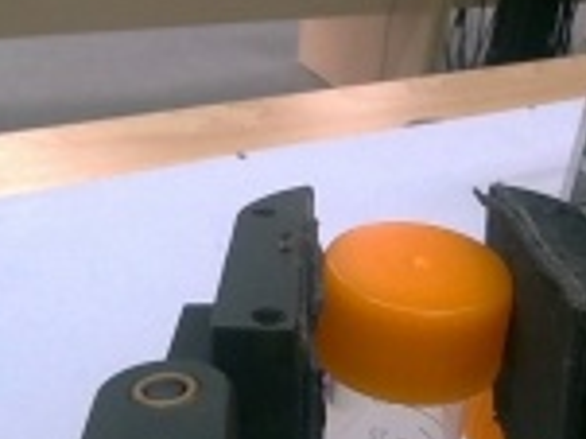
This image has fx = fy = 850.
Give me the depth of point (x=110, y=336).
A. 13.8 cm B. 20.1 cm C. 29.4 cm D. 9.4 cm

C

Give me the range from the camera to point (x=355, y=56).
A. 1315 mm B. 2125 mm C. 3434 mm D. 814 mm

B

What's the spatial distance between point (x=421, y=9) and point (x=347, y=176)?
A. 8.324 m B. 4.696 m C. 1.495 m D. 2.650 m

C

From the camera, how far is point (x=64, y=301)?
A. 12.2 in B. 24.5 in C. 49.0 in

A

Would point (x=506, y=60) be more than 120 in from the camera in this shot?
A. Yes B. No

B

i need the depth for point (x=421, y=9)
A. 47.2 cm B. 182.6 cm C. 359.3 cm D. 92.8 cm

B

